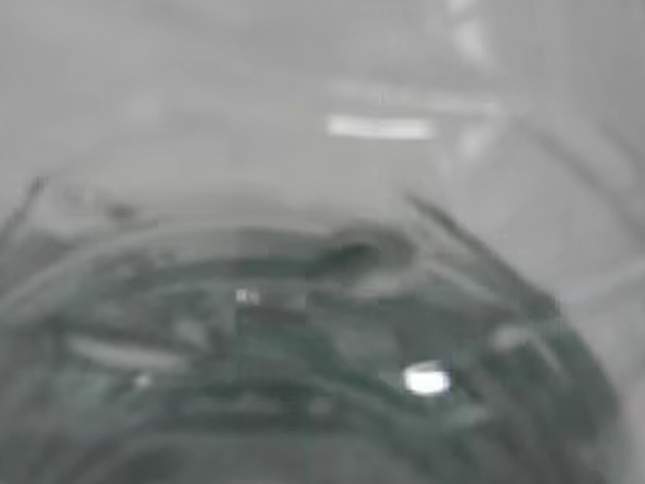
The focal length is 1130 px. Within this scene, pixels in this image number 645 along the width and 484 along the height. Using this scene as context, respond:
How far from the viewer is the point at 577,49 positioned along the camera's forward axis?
0.392 m

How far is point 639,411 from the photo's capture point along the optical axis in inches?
9.06

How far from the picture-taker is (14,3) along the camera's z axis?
0.389m

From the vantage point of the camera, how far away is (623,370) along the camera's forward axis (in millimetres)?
242

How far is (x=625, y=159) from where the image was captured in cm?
32.4

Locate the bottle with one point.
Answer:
(290, 237)

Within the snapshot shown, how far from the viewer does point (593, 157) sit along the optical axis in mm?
323
